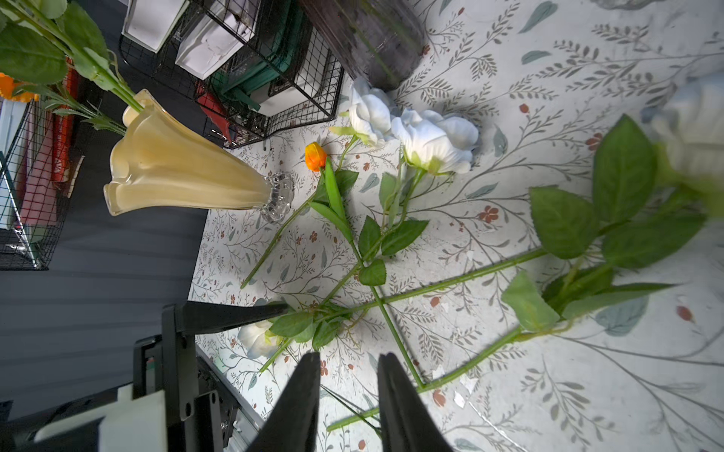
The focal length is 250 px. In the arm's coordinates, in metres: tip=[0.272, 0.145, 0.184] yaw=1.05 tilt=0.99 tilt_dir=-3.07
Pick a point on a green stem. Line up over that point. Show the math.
Green stem: pixel (511, 336)
Where the gripper would land: (480, 333)
Gap right in the picture ≈ 0.026 m
Gap up in the picture ≈ 0.000 m
Picture right, in the arm's axes = (cos(yaw), sin(yaw)) = (cos(1.05), sin(1.05)) = (0.498, 0.867)
Picture up, in the arm's axes = (-sin(yaw), cos(yaw)) = (-0.867, 0.498)
Move = gap right * picture right + gap up * picture up = 0.026 * (0.498, 0.867) + 0.000 * (-0.867, 0.498) = (0.013, 0.023) m
New position = tip + move = (0.272, 0.145) + (0.013, 0.023) = (0.285, 0.168) m
Length of the move = sqrt(0.013^2 + 0.023^2) = 0.026 m
Already lined up (within 0.02 m)? 0.026 >= 0.02, so no
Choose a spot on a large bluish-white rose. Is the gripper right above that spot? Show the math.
Large bluish-white rose: pixel (438, 140)
Where the gripper would land: (480, 333)
Gap right in the picture ≈ 0.000 m
Gap up in the picture ≈ 0.153 m
Picture right, in the arm's axes = (cos(yaw), sin(yaw)) = (cos(1.05), sin(1.05)) = (0.498, 0.867)
Picture up, in the arm's axes = (-sin(yaw), cos(yaw)) = (-0.867, 0.498)
Move = gap right * picture right + gap up * picture up = 0.000 * (0.498, 0.867) + 0.153 * (-0.867, 0.498) = (-0.133, 0.076) m
New position = tip + move = (0.272, 0.145) + (-0.133, 0.076) = (0.139, 0.221) m
Length of the move = sqrt((-0.133)^2 + 0.076^2) = 0.153 m
Lined up (within 0.02 m)? 0.153 >= 0.02, so no
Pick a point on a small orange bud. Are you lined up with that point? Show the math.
Small orange bud: pixel (315, 156)
Where the gripper would land: (480, 333)
Gap right in the picture ≈ -0.190 m
Gap up in the picture ≈ 0.219 m
Picture right, in the arm's axes = (cos(yaw), sin(yaw)) = (cos(1.05), sin(1.05)) = (0.498, 0.867)
Picture up, in the arm's axes = (-sin(yaw), cos(yaw)) = (-0.867, 0.498)
Move = gap right * picture right + gap up * picture up = -0.190 * (0.498, 0.867) + 0.219 * (-0.867, 0.498) = (-0.284, -0.056) m
New position = tip + move = (0.272, 0.145) + (-0.284, -0.056) = (-0.012, 0.089) m
Length of the move = sqrt((-0.284)^2 + (-0.056)^2) = 0.289 m
Lined up (within 0.02 m)? 0.289 >= 0.02, so no
